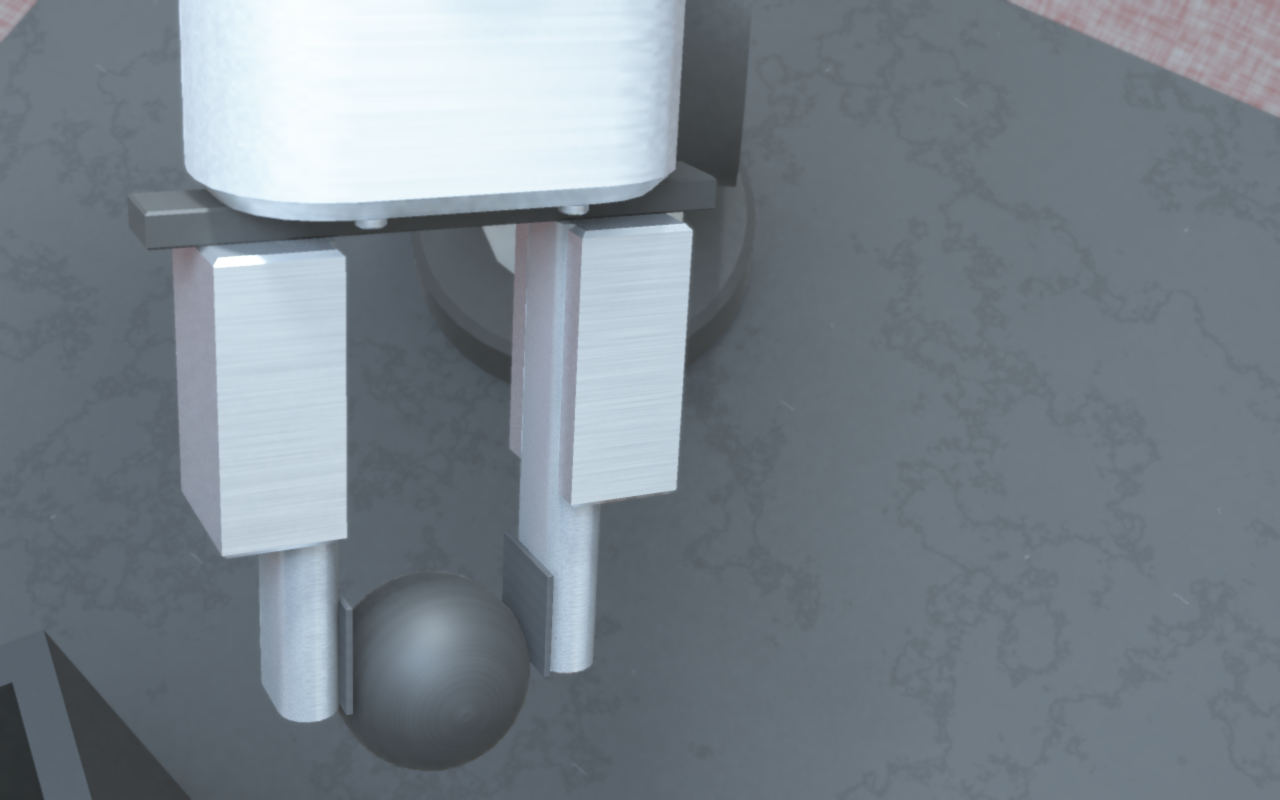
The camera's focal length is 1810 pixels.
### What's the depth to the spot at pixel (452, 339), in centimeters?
75.4 cm

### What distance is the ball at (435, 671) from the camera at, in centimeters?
31.2 cm

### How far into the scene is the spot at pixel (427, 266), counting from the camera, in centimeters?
74.0 cm

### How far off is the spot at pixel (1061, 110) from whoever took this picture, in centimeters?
81.9 cm

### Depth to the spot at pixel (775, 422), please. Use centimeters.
74.9 cm

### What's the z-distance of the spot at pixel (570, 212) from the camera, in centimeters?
29.0 cm

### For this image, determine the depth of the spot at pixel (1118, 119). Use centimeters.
81.7 cm

